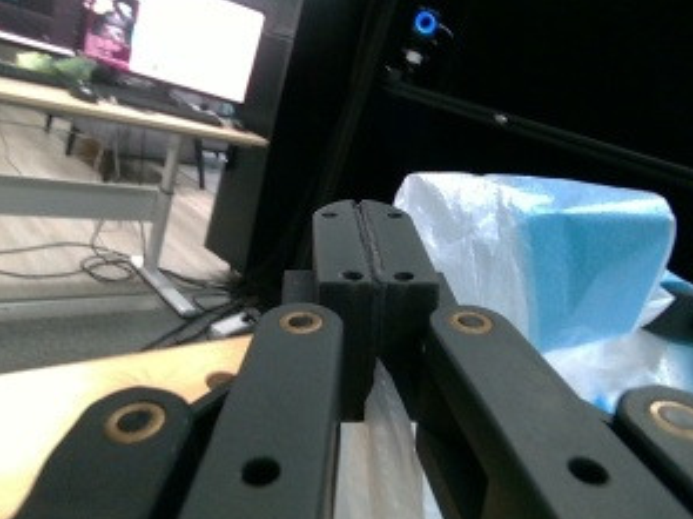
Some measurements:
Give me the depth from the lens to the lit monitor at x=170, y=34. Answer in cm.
175.6

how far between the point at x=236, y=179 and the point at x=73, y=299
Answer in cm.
77.3

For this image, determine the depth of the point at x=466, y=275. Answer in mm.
140

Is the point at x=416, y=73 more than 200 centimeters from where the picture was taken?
no

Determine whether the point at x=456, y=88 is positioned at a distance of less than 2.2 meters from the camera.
yes

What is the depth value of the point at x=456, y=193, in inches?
5.6

